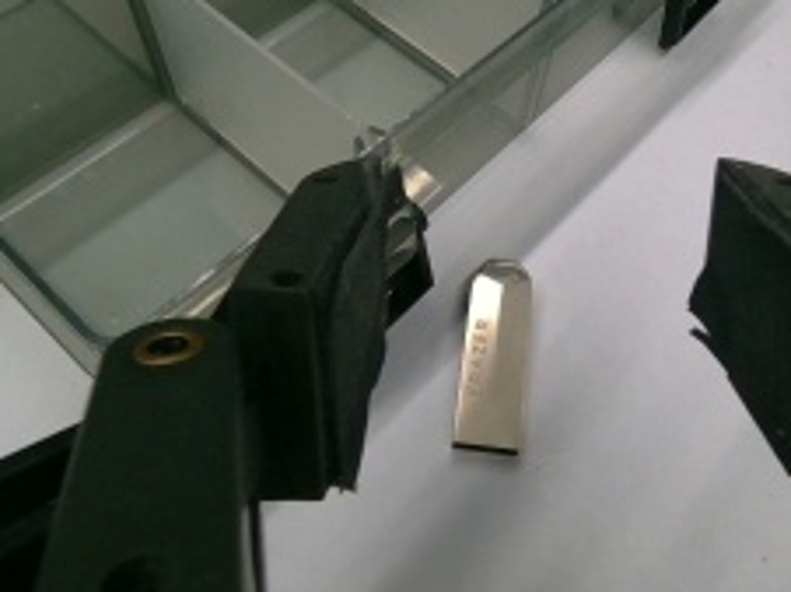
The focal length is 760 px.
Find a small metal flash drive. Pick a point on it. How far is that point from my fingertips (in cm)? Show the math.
Where the fingertips would meet: pixel (568, 234), depth ≈ 11.2 cm
Small metal flash drive: pixel (491, 359), depth ≈ 14.4 cm
Ahead = object depth − fingertip depth = 14.4 − 11.2 = 3.2 cm
Right of the fingertips ≈ -1.2 cm
Down from the fingertips ≈ 2.4 cm
Total distance = √(ahead² + right² + down²) = √(3.2² + (-1.2)² + 2.4²) = 4.2 cm
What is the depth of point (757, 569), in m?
0.131
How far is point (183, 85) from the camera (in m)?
0.161
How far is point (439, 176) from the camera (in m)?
0.150
